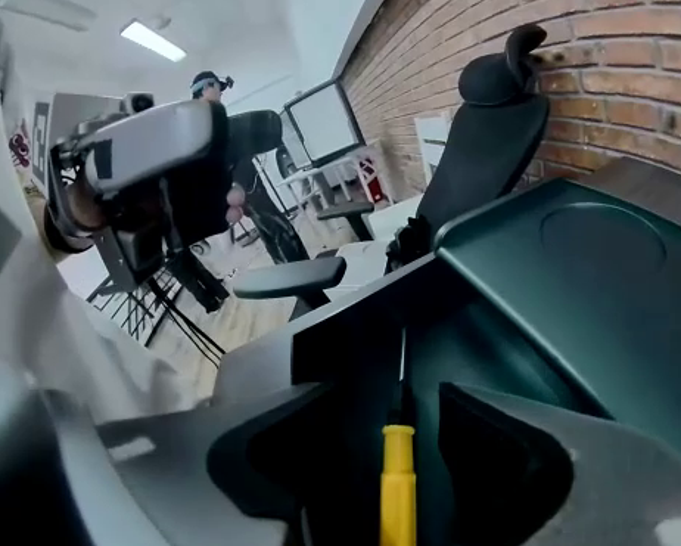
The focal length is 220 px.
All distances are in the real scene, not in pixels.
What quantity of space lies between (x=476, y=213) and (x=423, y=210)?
646mm

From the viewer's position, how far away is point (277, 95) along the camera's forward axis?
118.09 inches

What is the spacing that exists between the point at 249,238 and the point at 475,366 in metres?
3.88

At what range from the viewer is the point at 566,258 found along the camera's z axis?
8.1 cm

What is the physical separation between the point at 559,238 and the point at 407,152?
1.46 m

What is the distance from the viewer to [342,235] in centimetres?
224.5

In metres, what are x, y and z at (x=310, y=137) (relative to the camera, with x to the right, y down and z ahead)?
(-0.224, -0.880, 1.352)

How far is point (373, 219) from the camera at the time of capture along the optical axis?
1.13 meters

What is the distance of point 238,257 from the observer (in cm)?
324.4

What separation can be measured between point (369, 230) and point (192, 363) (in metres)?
1.77

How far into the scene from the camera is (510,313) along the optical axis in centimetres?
8.1

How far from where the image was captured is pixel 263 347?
0.851 feet

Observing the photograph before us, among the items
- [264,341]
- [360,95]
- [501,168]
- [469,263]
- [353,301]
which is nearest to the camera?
[469,263]

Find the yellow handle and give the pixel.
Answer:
(395,505)

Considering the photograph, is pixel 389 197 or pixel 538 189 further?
pixel 389 197

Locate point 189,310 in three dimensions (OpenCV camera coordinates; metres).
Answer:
(-1.813, 0.435, 2.480)

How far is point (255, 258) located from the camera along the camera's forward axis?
2871 millimetres

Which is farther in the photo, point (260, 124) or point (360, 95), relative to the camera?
point (360, 95)
